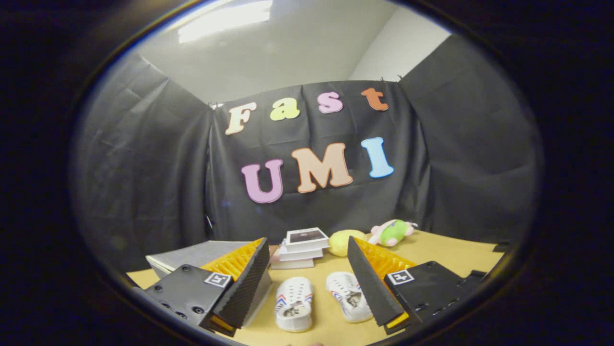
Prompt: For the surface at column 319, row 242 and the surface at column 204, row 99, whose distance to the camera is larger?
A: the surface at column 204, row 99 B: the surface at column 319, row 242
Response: A: the surface at column 204, row 99

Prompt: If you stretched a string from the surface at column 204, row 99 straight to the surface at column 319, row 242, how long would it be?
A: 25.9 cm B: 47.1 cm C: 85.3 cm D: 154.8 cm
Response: D: 154.8 cm

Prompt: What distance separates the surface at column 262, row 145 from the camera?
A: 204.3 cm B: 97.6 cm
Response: B: 97.6 cm

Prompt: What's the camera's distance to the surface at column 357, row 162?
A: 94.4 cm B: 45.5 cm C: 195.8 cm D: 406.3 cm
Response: A: 94.4 cm

